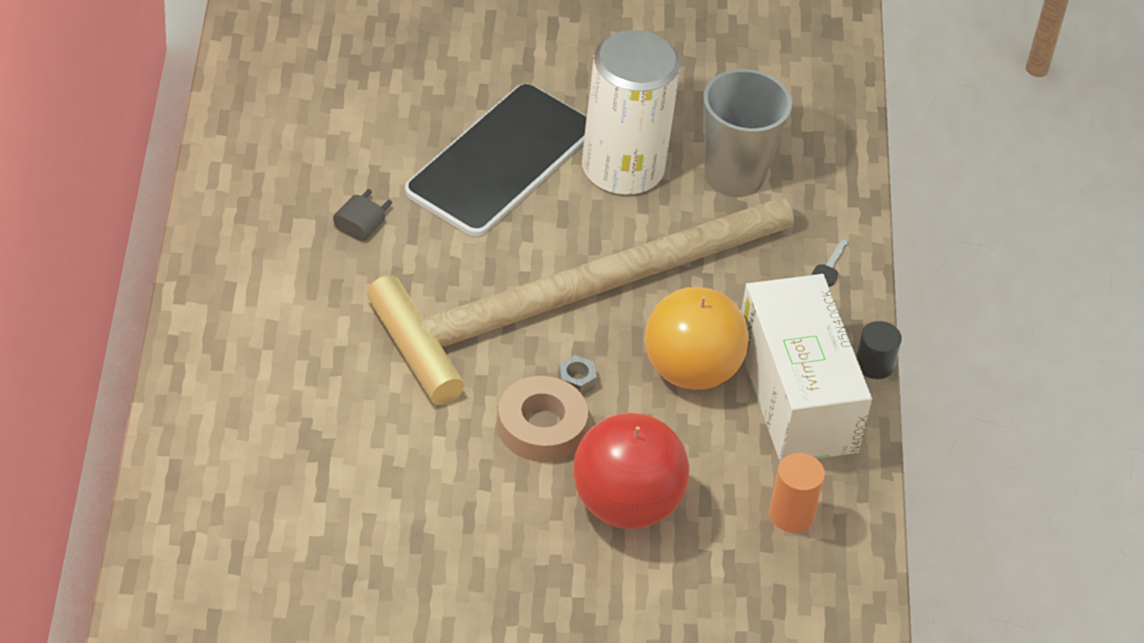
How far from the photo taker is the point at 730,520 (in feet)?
6.502

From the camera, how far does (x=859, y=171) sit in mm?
2222

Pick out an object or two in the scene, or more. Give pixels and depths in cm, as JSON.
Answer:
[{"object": "plug", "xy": [360, 216], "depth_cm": 212.0}, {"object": "nut", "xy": [581, 369], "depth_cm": 205.5}]

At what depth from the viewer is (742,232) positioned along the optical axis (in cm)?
214.0

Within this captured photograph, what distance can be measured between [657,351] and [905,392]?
96.3 centimetres

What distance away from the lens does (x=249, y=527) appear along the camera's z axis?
1944 mm

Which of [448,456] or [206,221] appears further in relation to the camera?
[206,221]

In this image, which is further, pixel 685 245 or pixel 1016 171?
pixel 1016 171

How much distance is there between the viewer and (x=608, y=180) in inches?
85.48

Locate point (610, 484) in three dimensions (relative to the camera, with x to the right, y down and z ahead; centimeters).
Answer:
(2.7, 11.3, 191.9)

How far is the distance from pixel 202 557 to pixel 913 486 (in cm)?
111.4

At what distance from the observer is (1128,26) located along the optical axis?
10.989 ft

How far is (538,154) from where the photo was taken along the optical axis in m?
2.195

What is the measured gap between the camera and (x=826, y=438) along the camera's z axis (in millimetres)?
2007

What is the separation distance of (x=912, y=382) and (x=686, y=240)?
34.67 inches

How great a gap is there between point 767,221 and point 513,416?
28.2 centimetres

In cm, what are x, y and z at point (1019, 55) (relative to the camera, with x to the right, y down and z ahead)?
(53.1, -31.5, 330.0)
